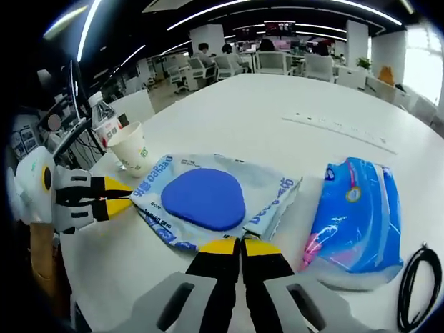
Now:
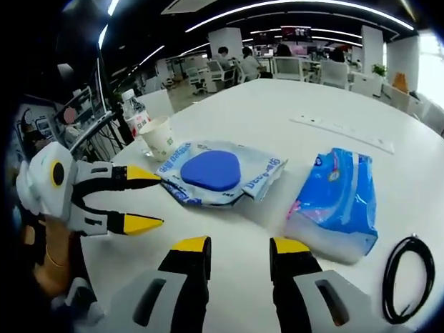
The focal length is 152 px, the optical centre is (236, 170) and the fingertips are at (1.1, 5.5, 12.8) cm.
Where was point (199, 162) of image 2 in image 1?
[185, 185]
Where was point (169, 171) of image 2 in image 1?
[147, 196]
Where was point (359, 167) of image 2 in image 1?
[386, 185]
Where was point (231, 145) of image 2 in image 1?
[226, 161]
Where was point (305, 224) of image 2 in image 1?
[331, 270]
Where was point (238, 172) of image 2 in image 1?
[241, 203]
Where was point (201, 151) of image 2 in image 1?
[188, 168]
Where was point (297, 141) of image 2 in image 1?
[297, 145]
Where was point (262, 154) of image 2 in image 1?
[269, 173]
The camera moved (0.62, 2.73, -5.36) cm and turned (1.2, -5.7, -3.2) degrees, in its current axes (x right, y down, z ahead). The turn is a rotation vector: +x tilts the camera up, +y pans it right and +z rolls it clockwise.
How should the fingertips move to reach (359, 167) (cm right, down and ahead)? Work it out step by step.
Match in image 1: (386, 185)
Lens distortion: too large to triangulate
Estimated depth ≈ 13.4 cm
Right of the camera ≈ 14.3 cm
Down from the camera ≈ -0.4 cm
From the fingertips = (right, down, depth) - fingertips = (14.3, -0.4, 13.4) - (1.1, 5.5, 12.8) = (13.2, -5.9, 0.6) cm
Between the fingers? no
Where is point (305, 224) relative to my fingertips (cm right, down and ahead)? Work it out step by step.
Match in image 1: (331, 270)
Lens distortion: too large to triangulate
Estimated depth ≈ 13.3 cm
Right of the camera ≈ 6.8 cm
Down from the camera ≈ 5.3 cm
From the fingertips = (right, down, depth) - fingertips = (6.8, 5.3, 13.3) - (1.1, 5.5, 12.8) = (5.7, -0.2, 0.5) cm
Between the fingers? no
